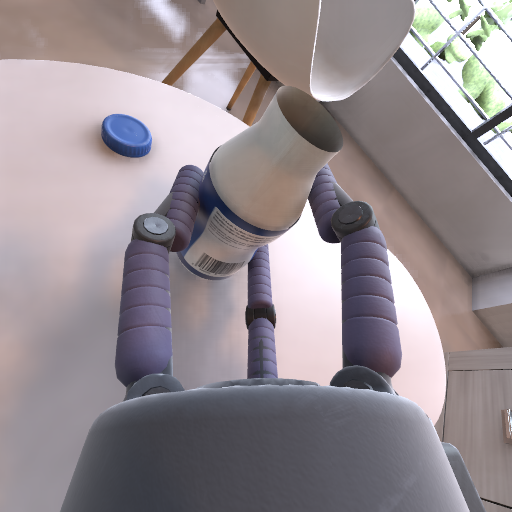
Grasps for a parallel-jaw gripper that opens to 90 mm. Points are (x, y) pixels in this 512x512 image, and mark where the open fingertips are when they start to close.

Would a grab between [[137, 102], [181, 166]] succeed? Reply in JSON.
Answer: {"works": false, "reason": "misses"}

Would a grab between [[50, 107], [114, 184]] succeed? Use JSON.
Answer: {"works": false, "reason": "misses"}

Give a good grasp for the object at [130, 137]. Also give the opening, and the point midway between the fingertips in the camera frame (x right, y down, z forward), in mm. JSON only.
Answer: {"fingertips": [[82, 126], [165, 149]], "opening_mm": 55, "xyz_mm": [-97, -88, 179]}

